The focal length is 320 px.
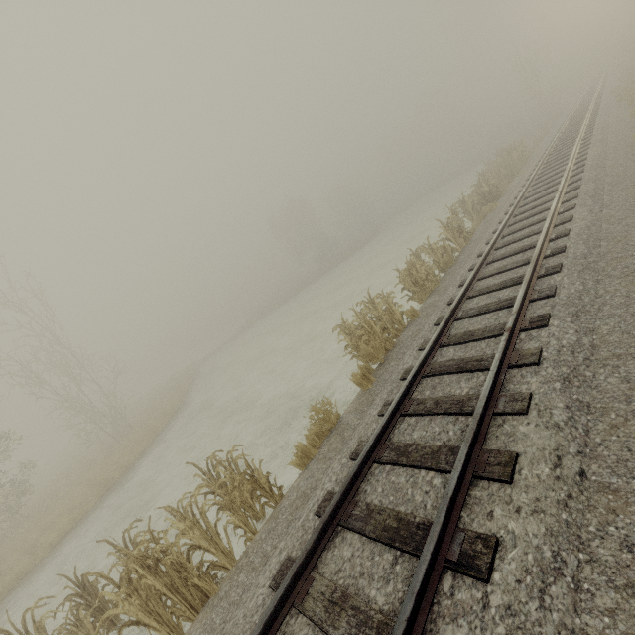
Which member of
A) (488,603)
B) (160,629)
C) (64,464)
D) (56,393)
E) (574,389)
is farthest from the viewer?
(64,464)

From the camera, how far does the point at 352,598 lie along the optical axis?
325cm

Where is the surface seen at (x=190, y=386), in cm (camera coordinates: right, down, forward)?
(-1166, 631, 2905)

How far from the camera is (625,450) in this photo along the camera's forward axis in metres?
3.13

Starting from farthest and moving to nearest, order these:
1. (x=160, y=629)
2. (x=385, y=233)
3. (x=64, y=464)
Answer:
(x=385, y=233), (x=64, y=464), (x=160, y=629)

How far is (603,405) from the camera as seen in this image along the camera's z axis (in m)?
3.66

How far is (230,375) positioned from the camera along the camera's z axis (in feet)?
74.3

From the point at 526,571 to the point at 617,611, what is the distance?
0.56 m

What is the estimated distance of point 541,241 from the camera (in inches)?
302

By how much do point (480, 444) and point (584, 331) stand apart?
2.54m

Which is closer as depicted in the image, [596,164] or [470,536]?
[470,536]

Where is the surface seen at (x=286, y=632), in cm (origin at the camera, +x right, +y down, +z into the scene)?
(-34, 339, 341)

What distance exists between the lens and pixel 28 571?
39.9 ft

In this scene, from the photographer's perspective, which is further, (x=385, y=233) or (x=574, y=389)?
(x=385, y=233)

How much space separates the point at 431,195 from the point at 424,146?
21.8 m

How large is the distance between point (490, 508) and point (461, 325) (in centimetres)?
430

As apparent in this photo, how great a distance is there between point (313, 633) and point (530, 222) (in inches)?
443

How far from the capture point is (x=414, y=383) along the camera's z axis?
5.93m

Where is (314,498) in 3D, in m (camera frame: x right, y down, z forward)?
(-0.06, 2.88, 5.04)

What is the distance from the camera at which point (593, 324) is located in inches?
189

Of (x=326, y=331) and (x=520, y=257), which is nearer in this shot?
(x=520, y=257)
